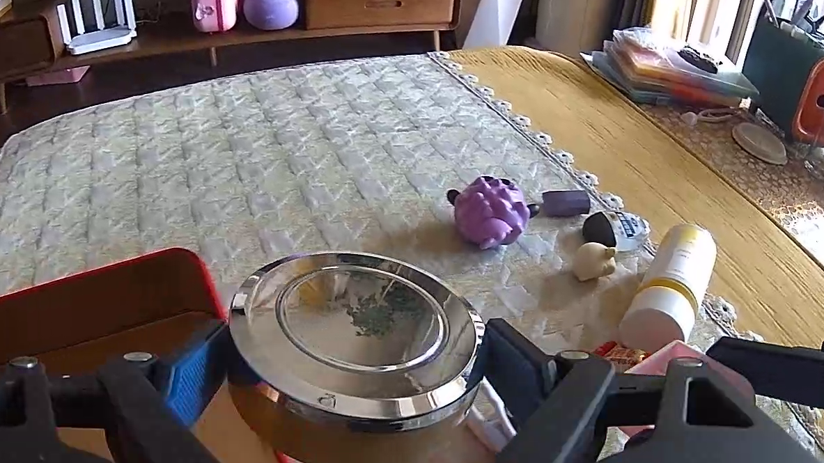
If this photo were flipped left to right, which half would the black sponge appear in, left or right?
Left
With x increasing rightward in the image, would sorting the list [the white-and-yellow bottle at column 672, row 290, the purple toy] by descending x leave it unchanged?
Yes
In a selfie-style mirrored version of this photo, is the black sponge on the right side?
No
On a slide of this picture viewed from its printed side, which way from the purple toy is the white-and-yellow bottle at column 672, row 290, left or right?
Right
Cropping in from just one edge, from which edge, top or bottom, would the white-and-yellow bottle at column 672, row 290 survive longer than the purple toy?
Top
